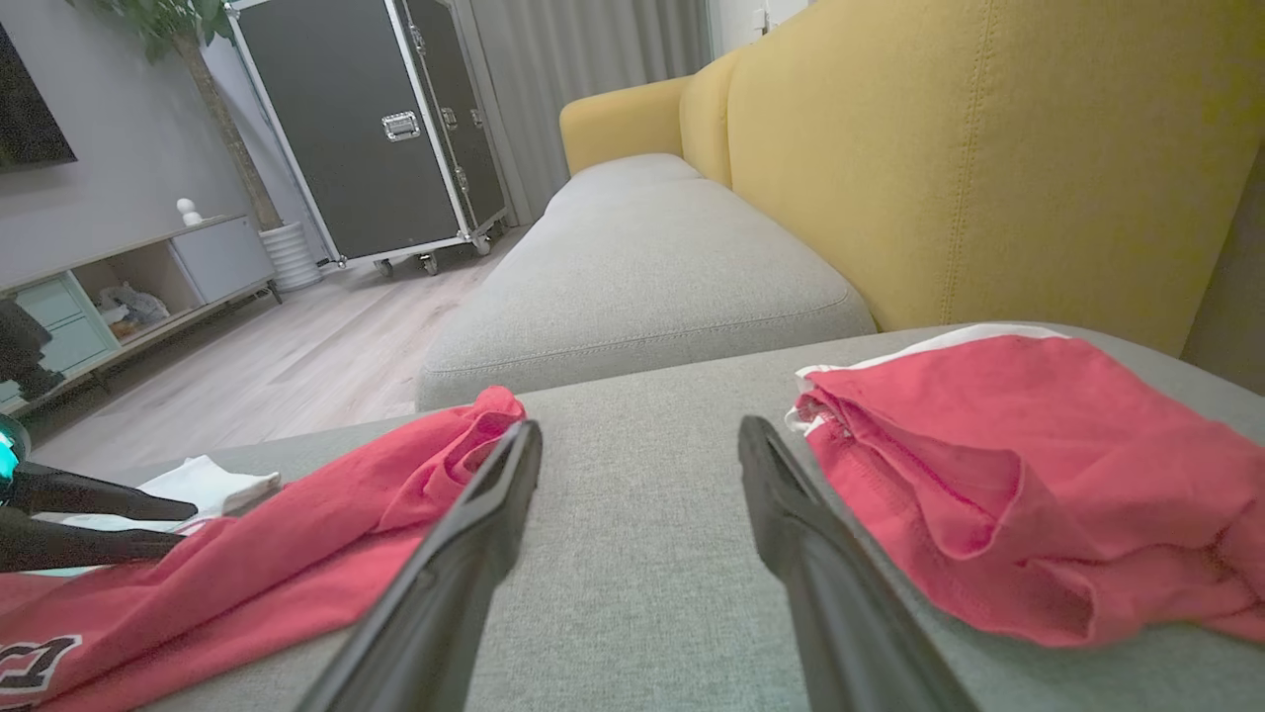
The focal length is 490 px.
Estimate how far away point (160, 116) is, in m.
2.347
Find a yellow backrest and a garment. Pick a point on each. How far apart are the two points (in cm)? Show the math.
Yellow backrest: pixel (994, 146), depth ~ 40.5 cm
Garment: pixel (125, 634), depth ~ 18.1 cm
Offset across the image ~ 59.5 cm
Depth offset = 40.5 - 18.1 = 22.4 cm
Distance = sqrt(offset across the image**2 + depth offset**2) = sqrt(59.5**2 + 22.4**2) = 63.6 cm
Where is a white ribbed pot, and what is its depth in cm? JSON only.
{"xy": [283, 240], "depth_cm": 271.3}
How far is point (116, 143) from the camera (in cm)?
211.4
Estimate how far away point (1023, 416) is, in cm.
20.1
